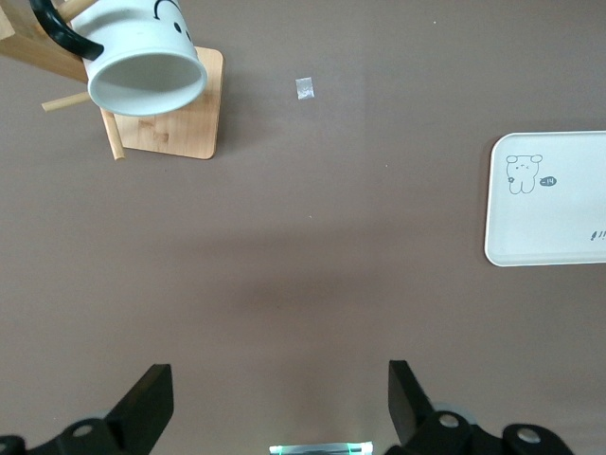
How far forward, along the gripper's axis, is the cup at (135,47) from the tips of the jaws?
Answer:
Approx. 4.7 inches.
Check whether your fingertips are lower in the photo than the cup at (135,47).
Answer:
Yes.
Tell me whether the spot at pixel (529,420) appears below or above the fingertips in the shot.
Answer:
The spot at pixel (529,420) appears below the fingertips in the shot.
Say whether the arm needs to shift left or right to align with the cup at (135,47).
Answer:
Should be left.
